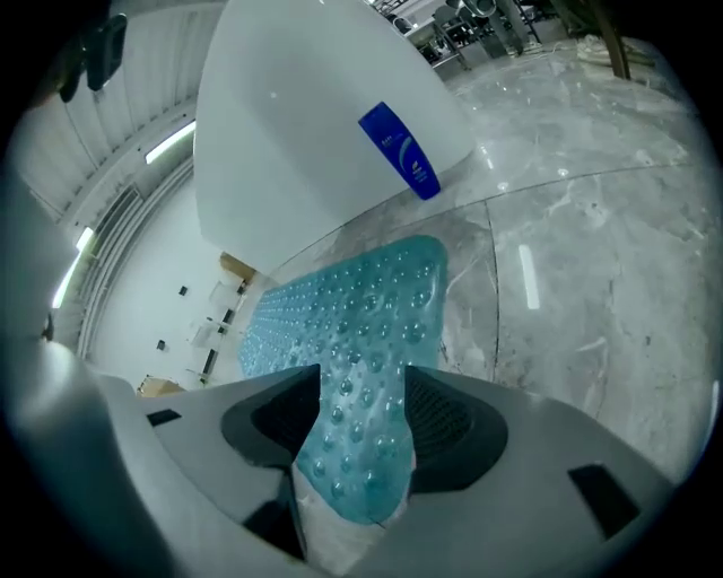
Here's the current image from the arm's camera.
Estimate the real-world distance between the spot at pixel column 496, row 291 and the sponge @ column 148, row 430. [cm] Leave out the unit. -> not in the image
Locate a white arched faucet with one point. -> not visible
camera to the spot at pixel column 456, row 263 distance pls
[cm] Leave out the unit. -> 17.9
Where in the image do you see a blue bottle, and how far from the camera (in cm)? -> column 399, row 151, 21.9cm
